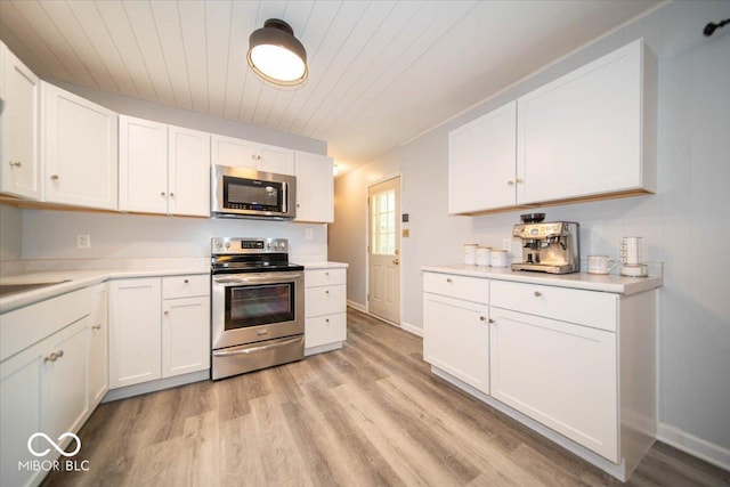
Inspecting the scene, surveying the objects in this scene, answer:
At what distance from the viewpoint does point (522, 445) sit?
1.48m

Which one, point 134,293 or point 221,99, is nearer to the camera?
point 134,293

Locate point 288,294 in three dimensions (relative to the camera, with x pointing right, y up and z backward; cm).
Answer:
(-76, -50, -253)

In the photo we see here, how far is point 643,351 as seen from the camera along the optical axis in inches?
55.7

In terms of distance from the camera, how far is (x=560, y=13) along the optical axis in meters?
1.55

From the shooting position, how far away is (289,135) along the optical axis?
10.7 ft

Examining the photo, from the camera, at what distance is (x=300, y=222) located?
3.18 meters

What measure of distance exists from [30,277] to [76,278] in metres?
0.46

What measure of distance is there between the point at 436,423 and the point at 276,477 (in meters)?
0.98

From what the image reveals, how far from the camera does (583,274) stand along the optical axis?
168 cm

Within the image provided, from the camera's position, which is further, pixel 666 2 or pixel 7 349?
pixel 666 2

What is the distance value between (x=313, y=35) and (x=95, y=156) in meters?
1.88

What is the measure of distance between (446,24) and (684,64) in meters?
1.36

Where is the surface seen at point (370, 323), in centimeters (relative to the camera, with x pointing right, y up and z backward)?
(8, -120, -386)

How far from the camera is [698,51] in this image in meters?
1.42

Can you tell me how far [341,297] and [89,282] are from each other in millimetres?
1960

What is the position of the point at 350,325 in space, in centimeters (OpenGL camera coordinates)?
(-21, -119, -374)

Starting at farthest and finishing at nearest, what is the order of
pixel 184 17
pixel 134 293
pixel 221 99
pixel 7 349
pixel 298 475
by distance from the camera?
pixel 221 99 → pixel 134 293 → pixel 184 17 → pixel 298 475 → pixel 7 349

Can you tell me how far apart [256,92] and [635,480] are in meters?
3.64

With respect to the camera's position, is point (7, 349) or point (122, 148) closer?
point (7, 349)

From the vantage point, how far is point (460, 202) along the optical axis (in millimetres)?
2338

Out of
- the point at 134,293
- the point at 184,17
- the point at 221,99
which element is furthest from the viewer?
the point at 221,99

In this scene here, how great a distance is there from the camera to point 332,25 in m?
1.64
